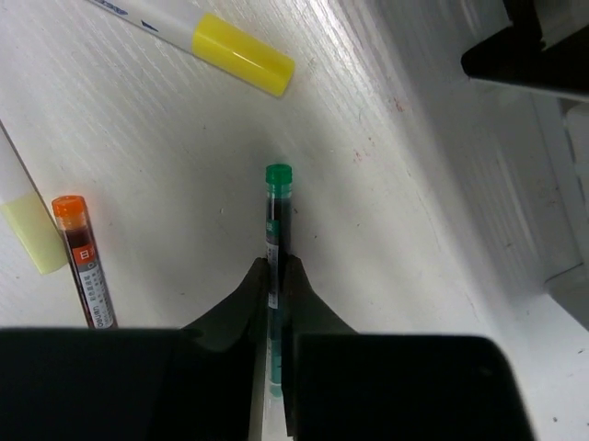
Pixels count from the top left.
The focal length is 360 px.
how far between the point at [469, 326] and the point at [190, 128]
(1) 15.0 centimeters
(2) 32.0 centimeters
(1) 15.0 centimeters
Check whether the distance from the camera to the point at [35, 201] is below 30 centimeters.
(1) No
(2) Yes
(2) Yes
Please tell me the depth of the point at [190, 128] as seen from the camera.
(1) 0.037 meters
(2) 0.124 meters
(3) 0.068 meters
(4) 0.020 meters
(2) 0.124 meters
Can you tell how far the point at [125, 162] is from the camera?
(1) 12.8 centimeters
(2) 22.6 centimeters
(1) 12.8 centimeters
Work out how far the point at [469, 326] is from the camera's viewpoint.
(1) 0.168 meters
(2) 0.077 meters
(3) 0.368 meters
(1) 0.168 meters
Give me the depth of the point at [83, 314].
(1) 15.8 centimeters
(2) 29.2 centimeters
(1) 15.8 centimeters
